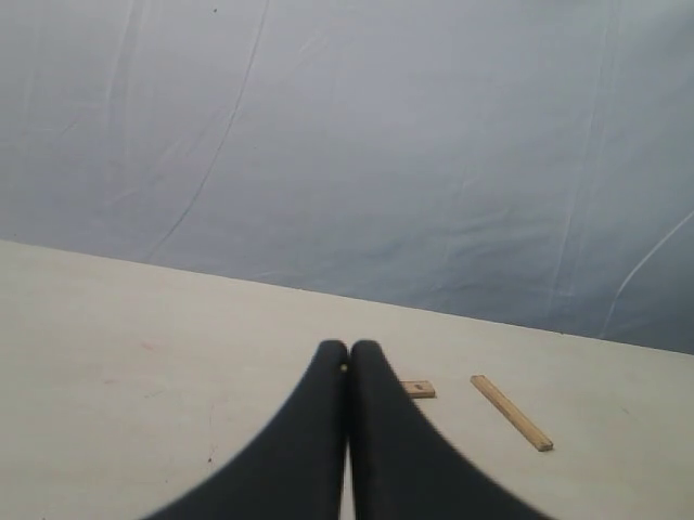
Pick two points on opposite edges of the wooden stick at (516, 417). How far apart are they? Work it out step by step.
Physical size ~ 11.6 cm
Edges: (474, 375), (549, 449)
Size in the image = sqrt((549 - 474)**2 + (449 - 375)**2) = 105 px
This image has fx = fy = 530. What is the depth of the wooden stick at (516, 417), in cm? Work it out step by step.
Depth = focal length * physical size / size in the image = 530 * 11.6 / 105 = 58.6 cm
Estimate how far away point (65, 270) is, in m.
0.613
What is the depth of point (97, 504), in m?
0.342
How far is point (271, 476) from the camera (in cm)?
6.7
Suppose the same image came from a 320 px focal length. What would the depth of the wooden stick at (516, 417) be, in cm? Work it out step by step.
Depth = focal length * physical size / size in the image = 320 * 11.6 / 105 = 35.4 cm
